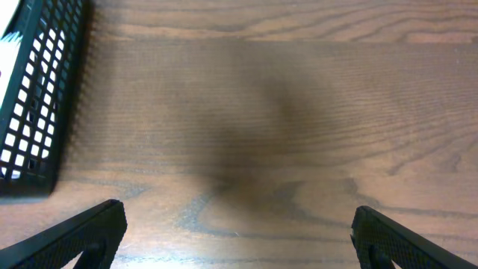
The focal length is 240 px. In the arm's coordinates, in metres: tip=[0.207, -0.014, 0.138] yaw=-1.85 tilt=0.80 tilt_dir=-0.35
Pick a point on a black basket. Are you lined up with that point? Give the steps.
Black basket: at (50, 19)
Where the gripper would land if lowered straight down: (226, 225)
Gap right in the picture ≈ -0.172 m
Gap up in the picture ≈ 0.180 m
Picture right, in the arm's axes = (cos(yaw), sin(yaw)) = (cos(-1.85), sin(-1.85)) = (-0.276, -0.961)
Picture up, in the arm's axes = (-sin(yaw), cos(yaw)) = (0.961, -0.276)
Move = gap right * picture right + gap up * picture up = -0.172 * (-0.276, -0.961) + 0.180 * (0.961, -0.276) = (0.220, 0.116) m
Target = tip + move = (0.207, -0.014) + (0.220, 0.116) = (0.427, 0.102) m
Distance to move = sqrt(0.220^2 + 0.116^2) = 0.249 m
Lined up (within 0.02 m)? 0.249 >= 0.02, so no
